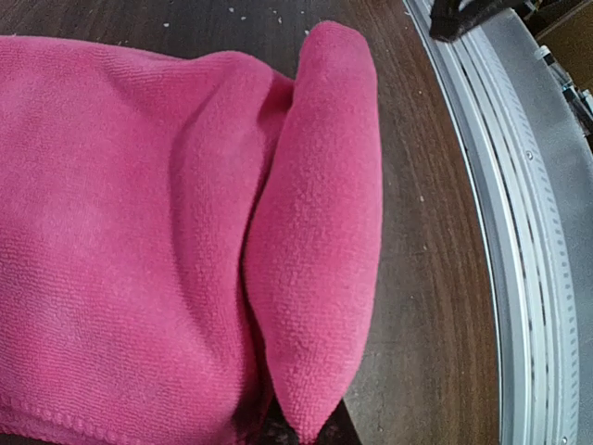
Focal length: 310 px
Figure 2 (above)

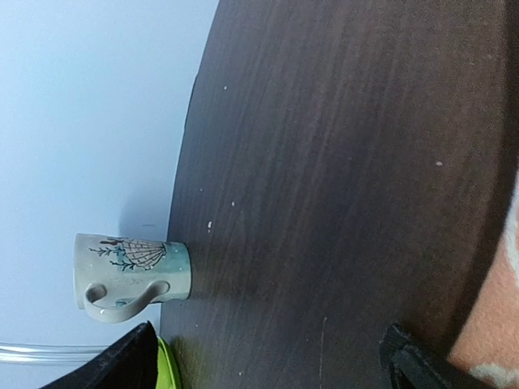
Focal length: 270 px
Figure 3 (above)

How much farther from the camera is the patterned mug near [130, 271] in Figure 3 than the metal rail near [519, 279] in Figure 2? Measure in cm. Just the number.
7.6
